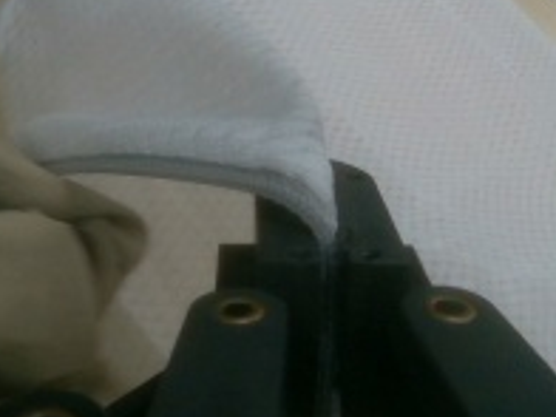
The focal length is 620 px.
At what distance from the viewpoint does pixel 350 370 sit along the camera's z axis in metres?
0.08

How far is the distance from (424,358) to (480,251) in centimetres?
23.5

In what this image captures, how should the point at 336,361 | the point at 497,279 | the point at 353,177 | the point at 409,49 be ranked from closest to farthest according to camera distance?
the point at 336,361, the point at 353,177, the point at 497,279, the point at 409,49

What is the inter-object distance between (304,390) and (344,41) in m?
0.27

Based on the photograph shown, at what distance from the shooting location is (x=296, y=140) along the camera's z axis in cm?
10.3

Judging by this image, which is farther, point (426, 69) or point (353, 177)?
point (426, 69)

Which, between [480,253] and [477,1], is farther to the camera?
[477,1]

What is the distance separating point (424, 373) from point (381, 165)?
9.22 inches

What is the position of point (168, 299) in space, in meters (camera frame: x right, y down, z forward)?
(-0.041, 0.034, 0.234)

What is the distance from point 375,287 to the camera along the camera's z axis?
80 millimetres

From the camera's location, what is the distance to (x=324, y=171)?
0.312ft

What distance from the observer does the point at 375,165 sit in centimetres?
29.3

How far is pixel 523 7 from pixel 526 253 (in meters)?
0.19

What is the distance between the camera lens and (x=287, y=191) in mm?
93

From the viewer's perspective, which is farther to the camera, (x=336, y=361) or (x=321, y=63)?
(x=321, y=63)

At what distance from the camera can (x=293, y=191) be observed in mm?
93

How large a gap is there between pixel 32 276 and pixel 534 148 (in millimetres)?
265

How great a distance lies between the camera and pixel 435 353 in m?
0.07

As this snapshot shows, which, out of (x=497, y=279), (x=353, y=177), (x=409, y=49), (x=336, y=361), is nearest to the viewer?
(x=336, y=361)

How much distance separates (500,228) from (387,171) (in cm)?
6.1

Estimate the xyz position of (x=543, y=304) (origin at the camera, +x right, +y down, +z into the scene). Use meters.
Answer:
(0.119, 0.043, 0.284)

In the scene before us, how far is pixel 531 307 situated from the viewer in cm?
28.2

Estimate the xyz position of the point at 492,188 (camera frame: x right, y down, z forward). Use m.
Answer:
(0.105, -0.010, 0.309)
